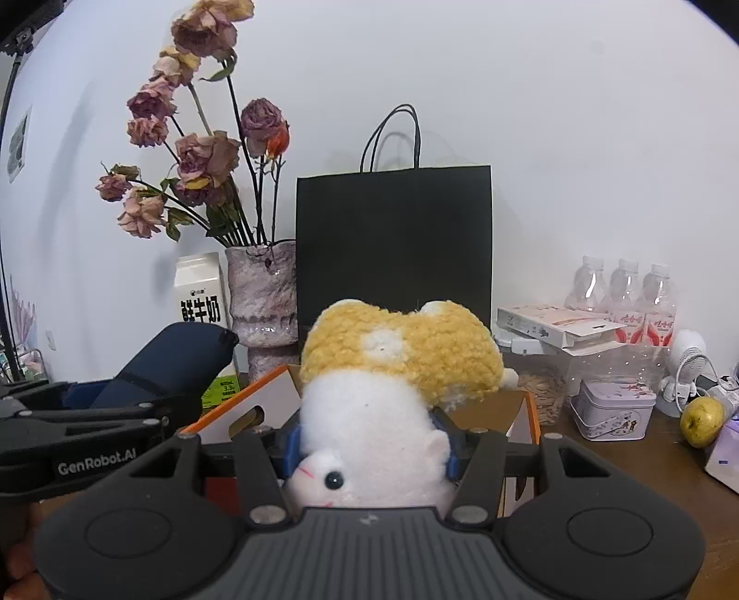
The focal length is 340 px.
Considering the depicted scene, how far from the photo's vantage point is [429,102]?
42.6 centimetres

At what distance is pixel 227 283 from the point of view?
19.74 inches

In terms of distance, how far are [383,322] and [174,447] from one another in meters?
0.092

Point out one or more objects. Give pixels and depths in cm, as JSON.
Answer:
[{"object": "black bag", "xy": [392, 245], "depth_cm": 39.8}, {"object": "plush toy", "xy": [392, 393], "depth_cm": 11.8}, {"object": "open cardboard box", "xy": [522, 416], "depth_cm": 35.3}]

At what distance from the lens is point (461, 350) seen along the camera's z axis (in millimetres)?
138

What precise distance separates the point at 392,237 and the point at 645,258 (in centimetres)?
39.4

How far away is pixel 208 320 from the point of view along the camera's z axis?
460 mm

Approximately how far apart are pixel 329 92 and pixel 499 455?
1.902ft

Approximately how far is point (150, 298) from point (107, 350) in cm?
33.2

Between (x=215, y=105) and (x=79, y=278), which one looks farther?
(x=79, y=278)

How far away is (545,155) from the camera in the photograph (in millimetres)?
402

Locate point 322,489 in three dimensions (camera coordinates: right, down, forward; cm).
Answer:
(-1.4, 4.5, 9.1)

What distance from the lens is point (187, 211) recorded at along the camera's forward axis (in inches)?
18.06

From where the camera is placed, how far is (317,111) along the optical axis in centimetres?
47.6

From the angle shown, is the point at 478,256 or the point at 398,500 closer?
the point at 398,500

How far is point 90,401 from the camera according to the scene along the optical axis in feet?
0.524

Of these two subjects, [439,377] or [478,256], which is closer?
[439,377]

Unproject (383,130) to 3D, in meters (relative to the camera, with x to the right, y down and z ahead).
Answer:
(0.019, -0.310, 0.460)
